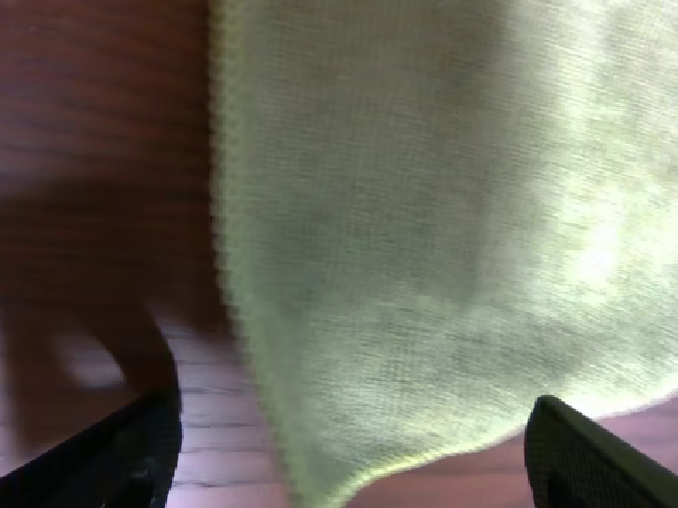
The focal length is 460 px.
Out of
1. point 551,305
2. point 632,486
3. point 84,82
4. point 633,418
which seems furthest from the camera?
point 633,418

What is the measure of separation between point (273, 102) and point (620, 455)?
0.283ft

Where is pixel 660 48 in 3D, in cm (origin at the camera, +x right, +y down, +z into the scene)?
(9.0, -5.7, 12.5)

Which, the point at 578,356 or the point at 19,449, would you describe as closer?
the point at 19,449

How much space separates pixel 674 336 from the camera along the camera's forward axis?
0.14 meters

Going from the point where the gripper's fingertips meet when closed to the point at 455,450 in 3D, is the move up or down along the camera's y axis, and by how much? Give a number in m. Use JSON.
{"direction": "down", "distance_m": 0.020}

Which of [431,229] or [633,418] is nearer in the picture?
[431,229]

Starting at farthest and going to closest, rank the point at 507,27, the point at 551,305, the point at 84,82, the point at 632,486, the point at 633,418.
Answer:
the point at 633,418
the point at 551,305
the point at 507,27
the point at 84,82
the point at 632,486

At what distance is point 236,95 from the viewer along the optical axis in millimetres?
90

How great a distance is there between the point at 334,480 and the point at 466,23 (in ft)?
0.38

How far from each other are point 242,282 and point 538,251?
8.2cm

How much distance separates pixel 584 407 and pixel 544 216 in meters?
0.06

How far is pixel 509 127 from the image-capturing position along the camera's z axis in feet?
0.38

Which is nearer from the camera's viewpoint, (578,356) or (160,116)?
(160,116)

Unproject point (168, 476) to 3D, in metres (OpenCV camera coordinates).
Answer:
(-0.034, 0.045, 0.093)

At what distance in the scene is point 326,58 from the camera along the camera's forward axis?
95 mm

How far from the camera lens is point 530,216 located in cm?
12.3

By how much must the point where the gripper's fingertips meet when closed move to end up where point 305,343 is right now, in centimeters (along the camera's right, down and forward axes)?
(-0.9, -1.3, 1.4)

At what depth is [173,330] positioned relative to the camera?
0.318ft

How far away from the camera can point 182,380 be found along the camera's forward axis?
0.10 metres

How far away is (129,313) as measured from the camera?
9.3cm

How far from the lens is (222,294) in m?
0.10

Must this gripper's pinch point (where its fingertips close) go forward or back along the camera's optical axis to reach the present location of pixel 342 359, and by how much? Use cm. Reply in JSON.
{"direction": "forward", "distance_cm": 1.8}

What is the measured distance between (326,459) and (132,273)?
2.55 inches

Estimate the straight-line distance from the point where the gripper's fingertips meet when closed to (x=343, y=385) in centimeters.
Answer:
1.9

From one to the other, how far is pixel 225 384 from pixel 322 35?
0.256 feet

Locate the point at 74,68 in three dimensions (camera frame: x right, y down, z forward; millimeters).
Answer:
(-46, -32, 80)
